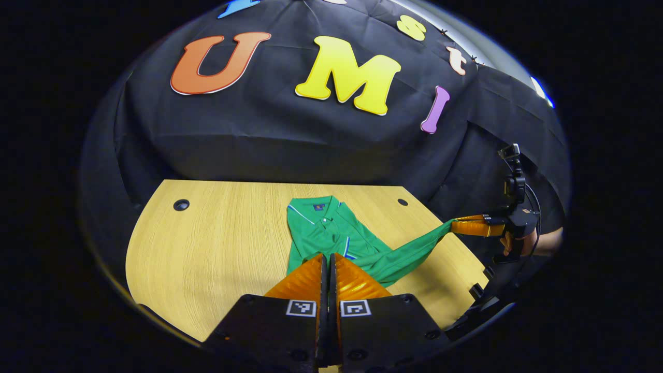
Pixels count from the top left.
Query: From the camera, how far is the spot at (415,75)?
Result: roughly 44.9 centimeters
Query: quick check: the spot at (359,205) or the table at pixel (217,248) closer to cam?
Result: the table at pixel (217,248)
